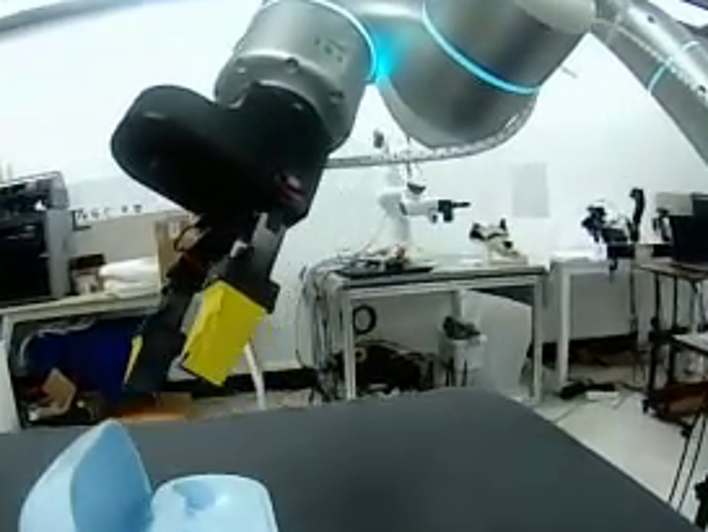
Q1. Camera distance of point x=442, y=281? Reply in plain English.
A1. It's about 2.32 m away.

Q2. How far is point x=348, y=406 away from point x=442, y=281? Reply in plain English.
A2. Straight line: 1.71 m.

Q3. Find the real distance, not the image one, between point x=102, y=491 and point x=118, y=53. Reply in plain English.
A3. approx 3.37 m

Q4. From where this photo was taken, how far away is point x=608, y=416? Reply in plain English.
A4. I'd estimate 2.50 m.

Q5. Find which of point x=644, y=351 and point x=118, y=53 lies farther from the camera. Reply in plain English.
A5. Point x=644, y=351 is the farther one.

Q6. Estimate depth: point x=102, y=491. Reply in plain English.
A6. 0.08 m.

